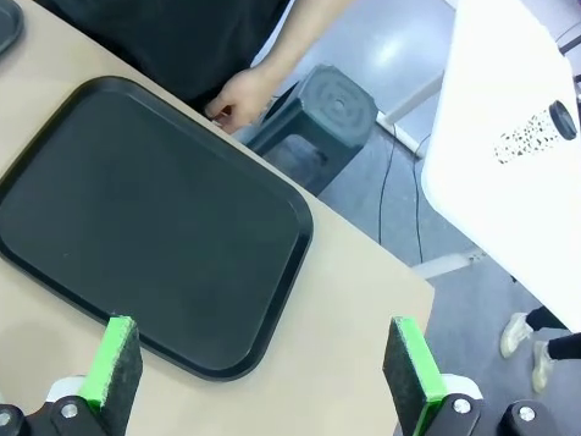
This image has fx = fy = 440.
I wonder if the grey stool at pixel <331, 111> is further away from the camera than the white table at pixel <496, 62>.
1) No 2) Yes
2
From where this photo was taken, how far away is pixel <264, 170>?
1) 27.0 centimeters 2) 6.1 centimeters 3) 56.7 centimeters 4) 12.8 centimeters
3
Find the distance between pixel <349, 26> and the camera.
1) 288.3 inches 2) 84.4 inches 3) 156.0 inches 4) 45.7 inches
2
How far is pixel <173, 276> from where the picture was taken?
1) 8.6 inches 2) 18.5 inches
2
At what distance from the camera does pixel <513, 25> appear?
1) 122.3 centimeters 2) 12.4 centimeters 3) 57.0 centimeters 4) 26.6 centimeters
1
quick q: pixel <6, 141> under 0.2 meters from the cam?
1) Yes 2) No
2
